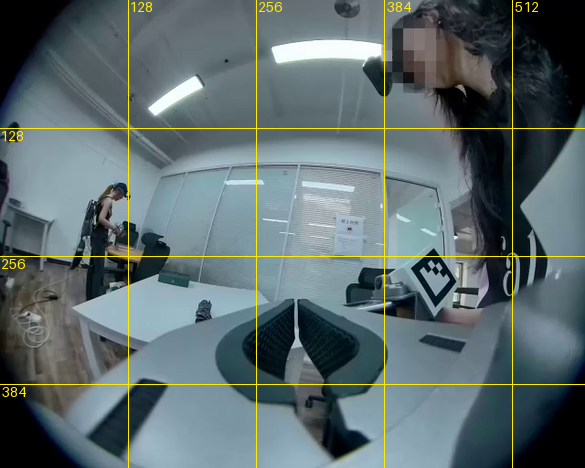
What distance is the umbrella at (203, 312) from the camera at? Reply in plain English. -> Maybe 0.50 metres.
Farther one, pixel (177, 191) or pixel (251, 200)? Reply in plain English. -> I'd go with pixel (177, 191).
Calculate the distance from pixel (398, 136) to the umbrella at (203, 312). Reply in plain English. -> I get 3.00 metres.
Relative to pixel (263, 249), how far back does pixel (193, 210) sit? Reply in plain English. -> Pixel (193, 210) sits 0.33 metres further back.
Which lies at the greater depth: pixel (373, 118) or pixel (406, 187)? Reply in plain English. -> Pixel (373, 118), I'd say.
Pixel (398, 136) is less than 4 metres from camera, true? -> Yes
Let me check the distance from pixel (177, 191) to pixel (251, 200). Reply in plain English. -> About 1.68 metres.
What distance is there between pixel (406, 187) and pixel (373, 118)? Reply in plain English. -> My estimate is 1.36 metres.
